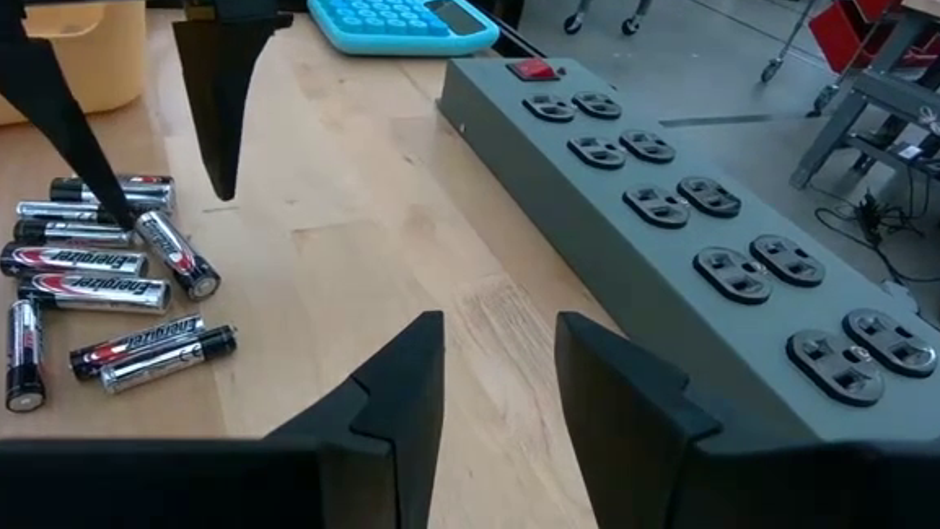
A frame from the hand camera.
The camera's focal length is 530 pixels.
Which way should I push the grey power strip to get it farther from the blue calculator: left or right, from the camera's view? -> right
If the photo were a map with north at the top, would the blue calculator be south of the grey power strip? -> no
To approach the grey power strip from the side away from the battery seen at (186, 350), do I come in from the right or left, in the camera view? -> right
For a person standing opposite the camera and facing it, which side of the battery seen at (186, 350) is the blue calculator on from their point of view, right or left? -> left
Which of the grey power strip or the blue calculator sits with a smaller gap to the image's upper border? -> the blue calculator
